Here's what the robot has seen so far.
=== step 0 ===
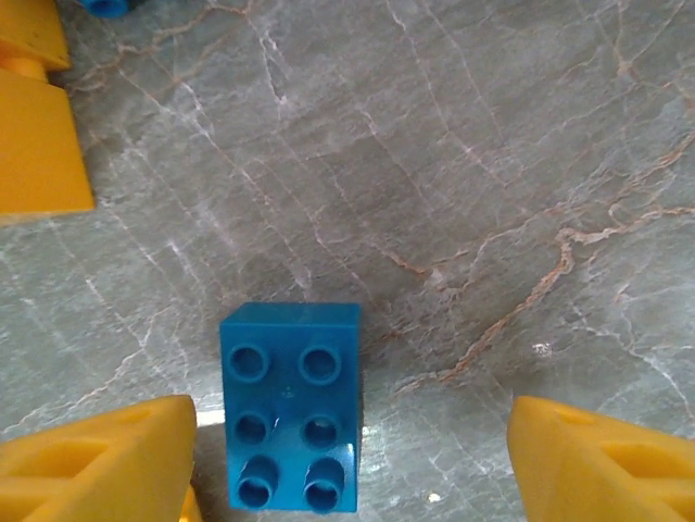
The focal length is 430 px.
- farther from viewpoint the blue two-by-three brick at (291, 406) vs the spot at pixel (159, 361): spot at pixel (159, 361)
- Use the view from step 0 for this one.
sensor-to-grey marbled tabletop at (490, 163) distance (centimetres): 11
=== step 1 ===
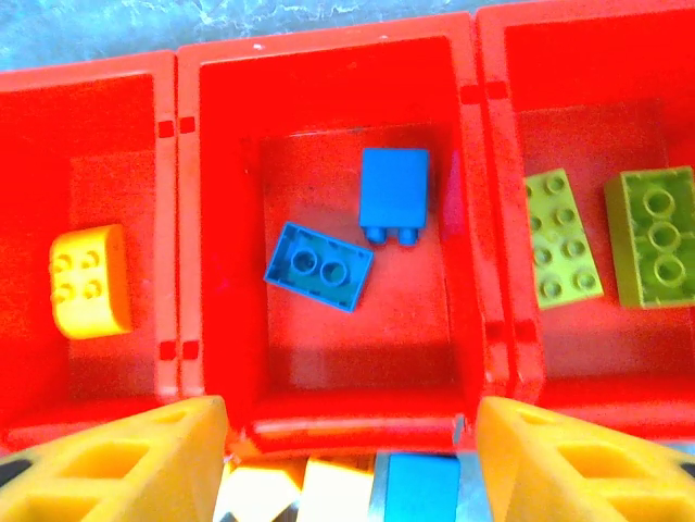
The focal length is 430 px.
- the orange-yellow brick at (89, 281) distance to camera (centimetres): 23
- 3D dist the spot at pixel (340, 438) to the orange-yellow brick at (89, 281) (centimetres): 16
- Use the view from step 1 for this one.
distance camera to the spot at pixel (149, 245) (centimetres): 25
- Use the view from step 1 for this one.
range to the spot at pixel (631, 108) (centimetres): 22
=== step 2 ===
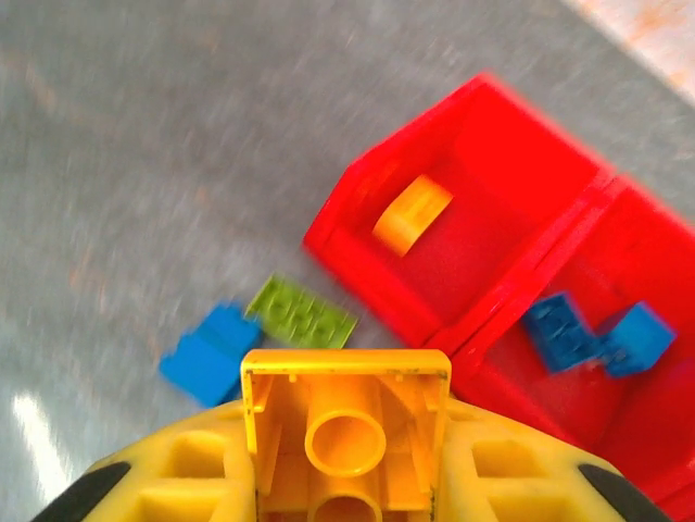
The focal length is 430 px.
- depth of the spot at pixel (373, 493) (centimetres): 7
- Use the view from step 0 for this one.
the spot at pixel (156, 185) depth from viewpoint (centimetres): 11
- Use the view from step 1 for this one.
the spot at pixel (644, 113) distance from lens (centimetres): 22
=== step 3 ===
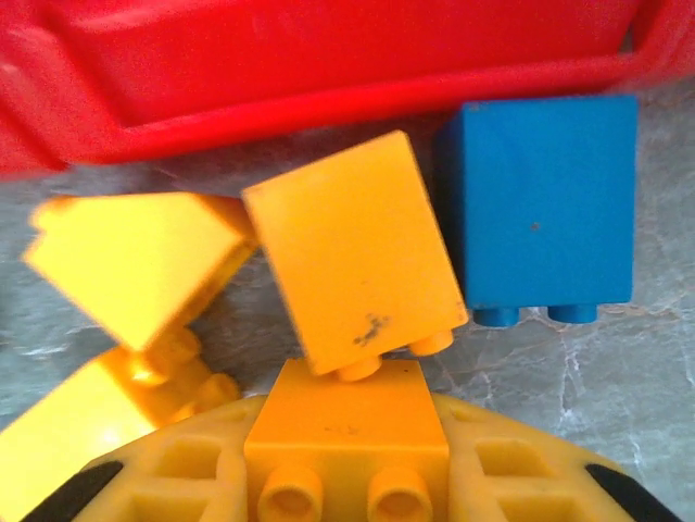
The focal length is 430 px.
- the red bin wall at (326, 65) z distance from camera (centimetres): 7
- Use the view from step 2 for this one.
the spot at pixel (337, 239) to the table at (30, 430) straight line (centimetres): 21
